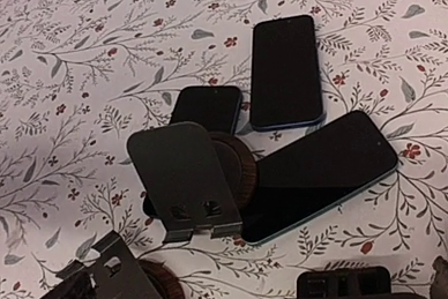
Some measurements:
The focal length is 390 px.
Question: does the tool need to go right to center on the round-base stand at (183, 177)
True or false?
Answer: False.

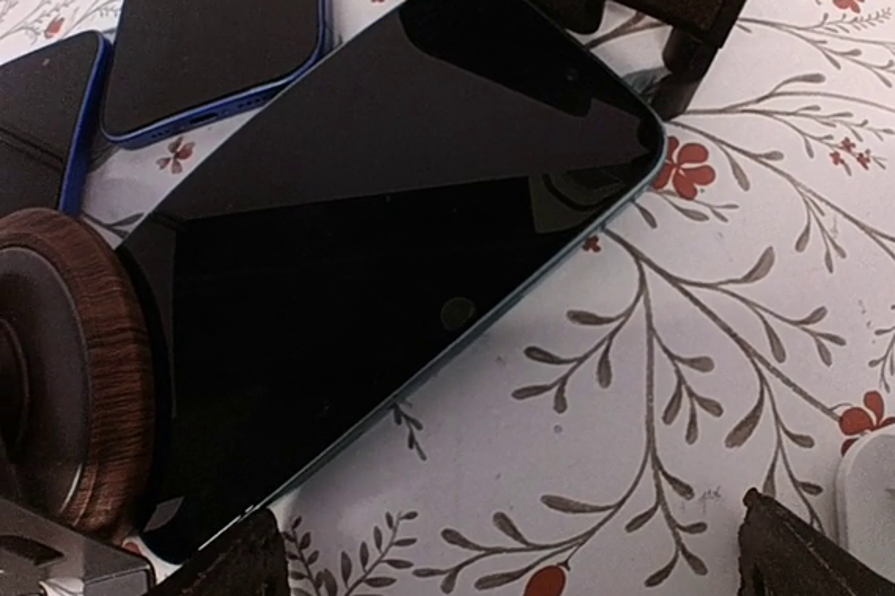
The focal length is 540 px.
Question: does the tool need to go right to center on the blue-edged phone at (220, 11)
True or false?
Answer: False.

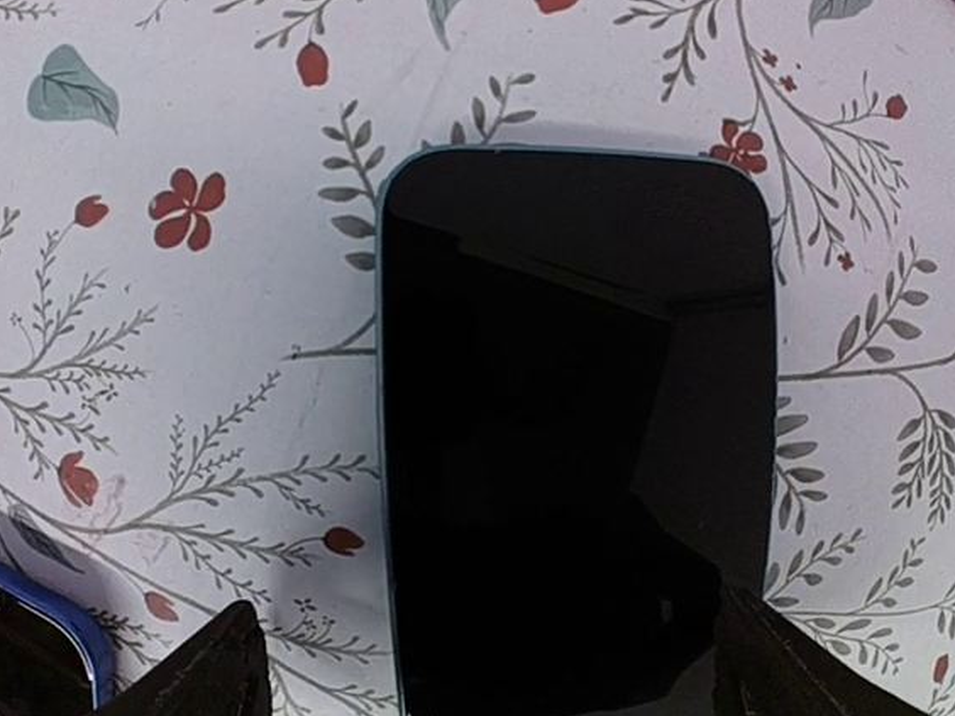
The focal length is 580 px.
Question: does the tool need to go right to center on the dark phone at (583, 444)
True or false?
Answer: True.

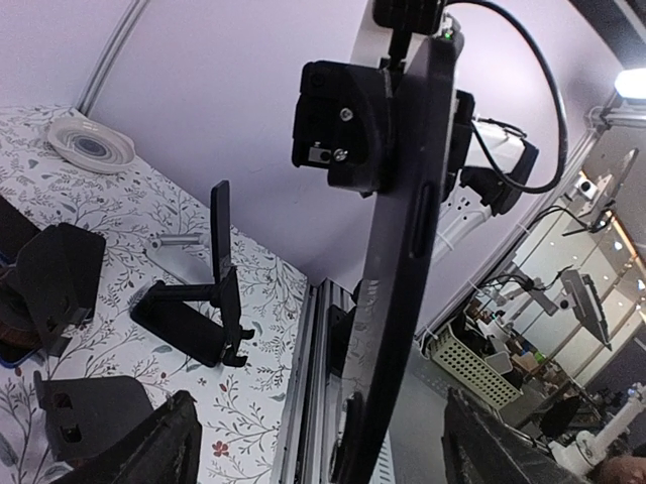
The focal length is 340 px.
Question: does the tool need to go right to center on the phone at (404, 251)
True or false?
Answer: True.

